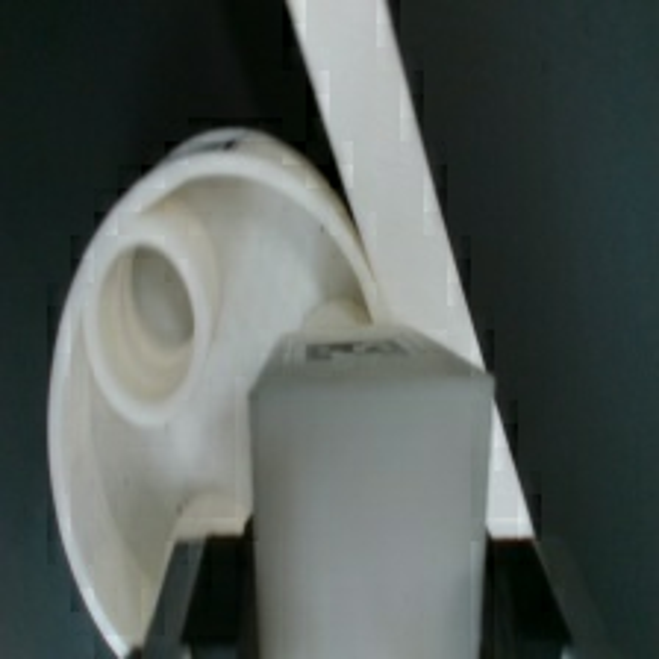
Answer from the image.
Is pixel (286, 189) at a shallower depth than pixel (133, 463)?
Yes

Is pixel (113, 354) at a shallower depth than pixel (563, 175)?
Yes

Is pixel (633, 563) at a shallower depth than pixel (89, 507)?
No

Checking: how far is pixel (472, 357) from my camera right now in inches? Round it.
5

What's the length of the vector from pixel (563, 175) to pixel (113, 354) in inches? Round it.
6

